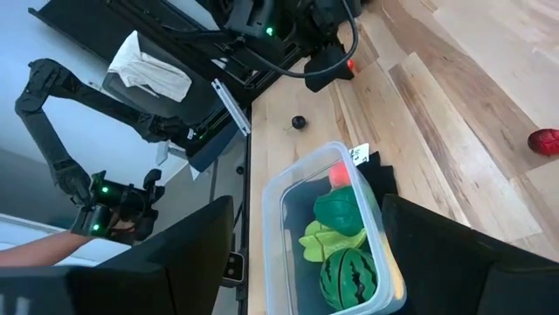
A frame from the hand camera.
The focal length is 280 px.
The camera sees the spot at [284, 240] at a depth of 32.7 cm.
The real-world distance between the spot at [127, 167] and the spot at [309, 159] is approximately 328.6 cm.
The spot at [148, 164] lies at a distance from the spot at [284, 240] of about 316.8 cm.
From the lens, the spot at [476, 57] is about 32.3 cm away.
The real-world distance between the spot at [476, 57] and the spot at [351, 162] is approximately 20.1 cm.
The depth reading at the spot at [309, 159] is 32.0 cm.
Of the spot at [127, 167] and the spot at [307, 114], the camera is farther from the spot at [127, 167].
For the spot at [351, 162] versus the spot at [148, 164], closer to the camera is the spot at [351, 162].
